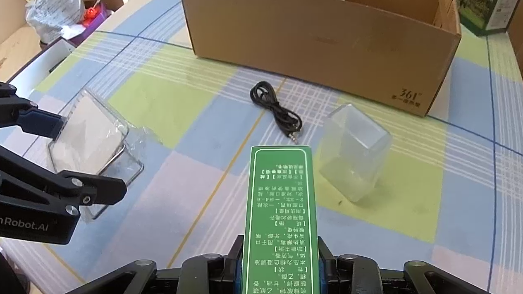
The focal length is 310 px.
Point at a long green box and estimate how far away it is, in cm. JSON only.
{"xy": [280, 292], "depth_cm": 9.9}
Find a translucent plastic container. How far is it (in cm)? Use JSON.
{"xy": [354, 145], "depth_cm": 24.5}
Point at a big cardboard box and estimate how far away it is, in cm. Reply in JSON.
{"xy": [386, 44], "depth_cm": 29.9}
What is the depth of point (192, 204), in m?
0.300
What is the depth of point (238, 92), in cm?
38.8
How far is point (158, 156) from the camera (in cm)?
33.1
